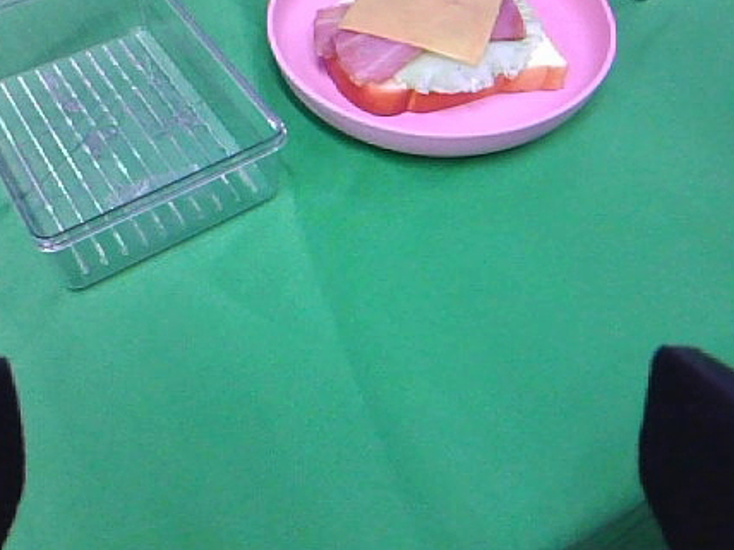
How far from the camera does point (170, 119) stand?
19.31 inches

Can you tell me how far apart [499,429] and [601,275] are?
0.340ft

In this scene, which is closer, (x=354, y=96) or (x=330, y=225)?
(x=330, y=225)

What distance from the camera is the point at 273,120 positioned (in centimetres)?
42.7

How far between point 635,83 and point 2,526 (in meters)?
0.48

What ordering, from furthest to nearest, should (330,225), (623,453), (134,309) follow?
1. (330,225)
2. (134,309)
3. (623,453)

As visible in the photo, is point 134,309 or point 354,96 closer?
point 134,309

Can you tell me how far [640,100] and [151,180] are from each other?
294 millimetres

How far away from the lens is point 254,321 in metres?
0.41

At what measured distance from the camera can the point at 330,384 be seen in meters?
0.40

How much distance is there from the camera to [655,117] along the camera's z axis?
19.91 inches

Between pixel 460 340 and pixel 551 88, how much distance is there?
0.18 m

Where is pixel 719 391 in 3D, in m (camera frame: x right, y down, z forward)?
(0.042, 0.014, 0.106)

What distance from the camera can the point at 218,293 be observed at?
0.42 metres

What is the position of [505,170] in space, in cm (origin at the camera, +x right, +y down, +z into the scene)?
(7.8, -5.9, 47.8)

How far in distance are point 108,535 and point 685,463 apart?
11.61 inches

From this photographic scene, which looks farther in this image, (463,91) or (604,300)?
(463,91)

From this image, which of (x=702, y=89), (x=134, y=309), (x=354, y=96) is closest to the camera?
(x=134, y=309)

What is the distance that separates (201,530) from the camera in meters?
0.36

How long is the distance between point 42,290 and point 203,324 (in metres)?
0.09

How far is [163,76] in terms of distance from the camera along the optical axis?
20.14 inches

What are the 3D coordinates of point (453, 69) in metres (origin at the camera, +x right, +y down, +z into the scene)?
(0.050, -0.119, 0.484)

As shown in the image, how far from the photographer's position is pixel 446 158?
48.1 centimetres
